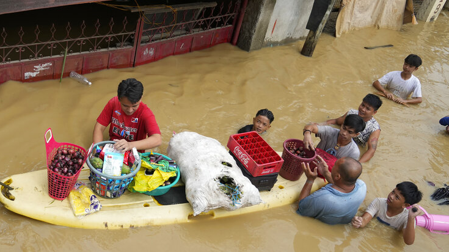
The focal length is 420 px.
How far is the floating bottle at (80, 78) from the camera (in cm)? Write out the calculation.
Edges: (69, 73), (91, 84)
Physical size ≈ 39.6 cm
Size in pixels = sqrt((91 - 69)^2 + (84 - 73)^2) = 25 px
Depth = focal length * physical size / size in pixels = 420 * 39.6 / 25 = 665.3 cm
